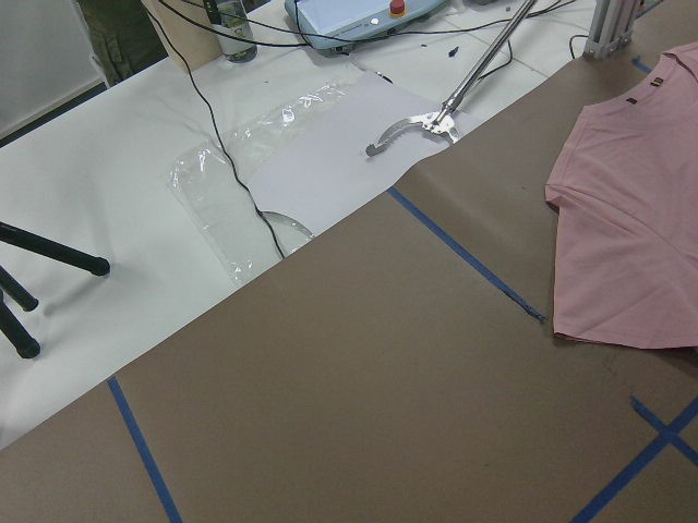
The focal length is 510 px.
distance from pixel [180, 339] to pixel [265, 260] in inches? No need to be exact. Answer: 8 inches.
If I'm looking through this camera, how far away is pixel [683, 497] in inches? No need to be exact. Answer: 17 inches.
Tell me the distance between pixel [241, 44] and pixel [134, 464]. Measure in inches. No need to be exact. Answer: 33 inches.
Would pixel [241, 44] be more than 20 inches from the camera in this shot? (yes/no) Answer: Yes.
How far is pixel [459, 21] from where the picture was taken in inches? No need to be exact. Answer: 40 inches.
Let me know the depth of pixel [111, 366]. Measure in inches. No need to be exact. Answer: 27 inches.
